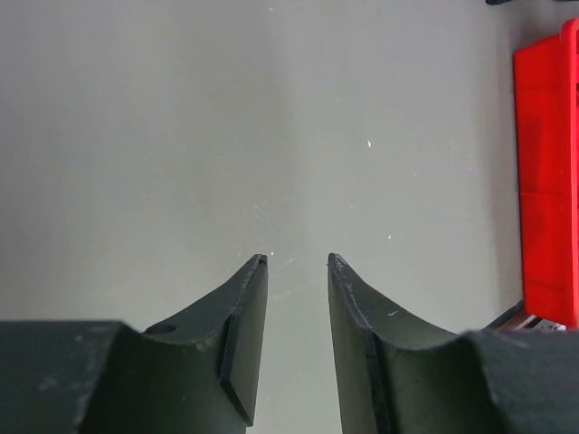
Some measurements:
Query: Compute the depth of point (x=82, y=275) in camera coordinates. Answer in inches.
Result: The depth is 9.6in.
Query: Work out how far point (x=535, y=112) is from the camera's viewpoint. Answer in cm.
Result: About 48.6cm.
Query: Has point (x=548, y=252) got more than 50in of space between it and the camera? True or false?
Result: false
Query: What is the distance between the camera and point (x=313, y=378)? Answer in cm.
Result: I'd say 35.9cm.
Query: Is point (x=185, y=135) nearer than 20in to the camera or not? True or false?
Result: true
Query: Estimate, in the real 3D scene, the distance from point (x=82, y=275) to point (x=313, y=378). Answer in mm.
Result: approx 238mm
